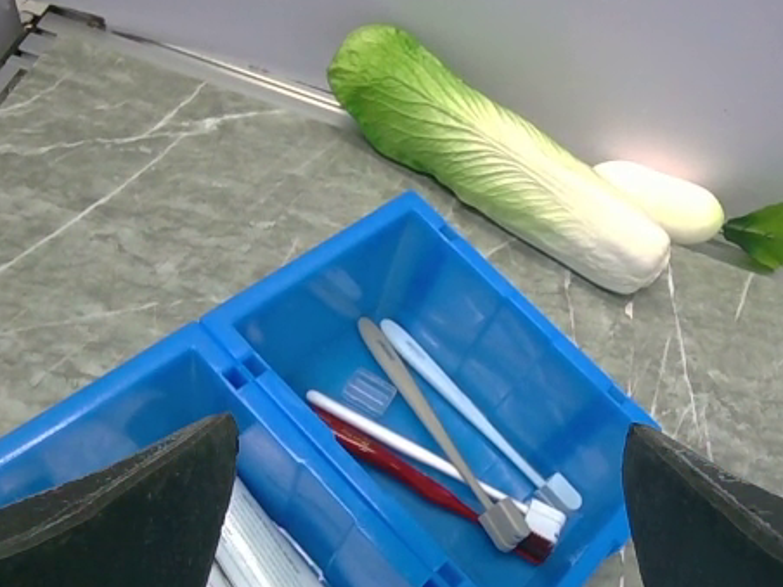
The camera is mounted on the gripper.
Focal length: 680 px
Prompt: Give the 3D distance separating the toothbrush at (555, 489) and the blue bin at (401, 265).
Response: 7 inches

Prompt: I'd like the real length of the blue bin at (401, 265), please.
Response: 9 inches

